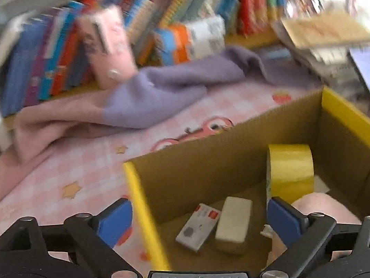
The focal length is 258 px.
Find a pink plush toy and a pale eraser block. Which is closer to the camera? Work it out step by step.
Pink plush toy: pixel (320, 205), depth ≈ 18.0 cm
Pale eraser block: pixel (233, 220), depth ≈ 25.2 cm
Compare the depths: 18.0 < 25.2
Answer: pink plush toy
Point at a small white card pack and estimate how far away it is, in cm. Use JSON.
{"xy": [198, 227], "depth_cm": 27.7}
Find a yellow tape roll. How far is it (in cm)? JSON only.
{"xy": [291, 172], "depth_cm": 23.1}
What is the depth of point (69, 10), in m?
0.433
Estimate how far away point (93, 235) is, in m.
0.080
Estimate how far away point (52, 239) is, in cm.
7.9
